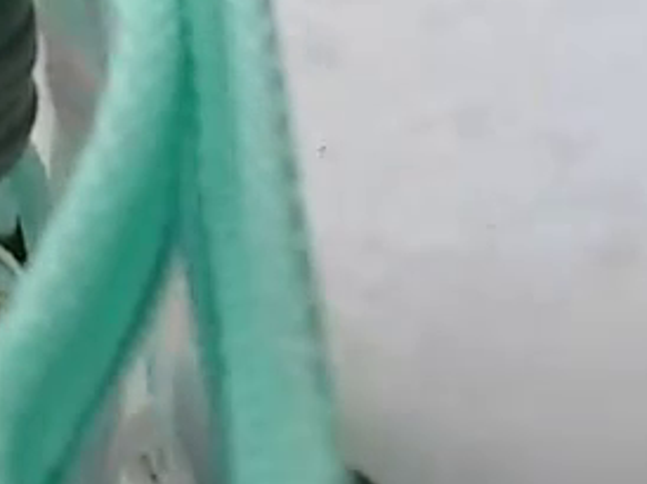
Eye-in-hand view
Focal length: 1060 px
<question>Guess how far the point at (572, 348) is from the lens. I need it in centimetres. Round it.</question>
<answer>28 cm</answer>
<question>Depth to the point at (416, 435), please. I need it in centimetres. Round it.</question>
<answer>29 cm</answer>
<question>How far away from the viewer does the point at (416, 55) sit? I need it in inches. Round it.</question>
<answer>12 in</answer>
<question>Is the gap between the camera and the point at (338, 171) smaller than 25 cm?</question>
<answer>No</answer>
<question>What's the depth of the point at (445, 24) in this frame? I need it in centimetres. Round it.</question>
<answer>31 cm</answer>
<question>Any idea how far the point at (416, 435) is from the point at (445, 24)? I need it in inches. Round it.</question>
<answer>4 in</answer>
